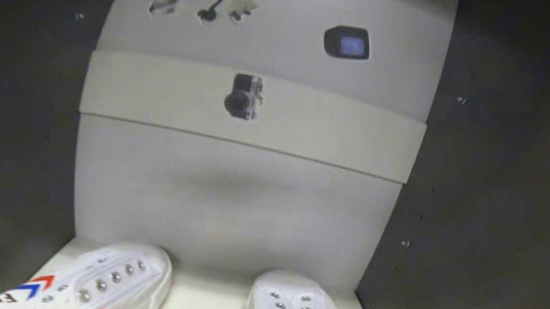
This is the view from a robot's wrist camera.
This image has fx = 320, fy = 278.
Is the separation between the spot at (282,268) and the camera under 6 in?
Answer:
No
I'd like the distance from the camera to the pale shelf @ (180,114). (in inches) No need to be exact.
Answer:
12 in
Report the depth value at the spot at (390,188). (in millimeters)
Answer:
312 mm
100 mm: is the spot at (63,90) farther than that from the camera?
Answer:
Yes
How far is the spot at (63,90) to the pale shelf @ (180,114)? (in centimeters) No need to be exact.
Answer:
12 cm
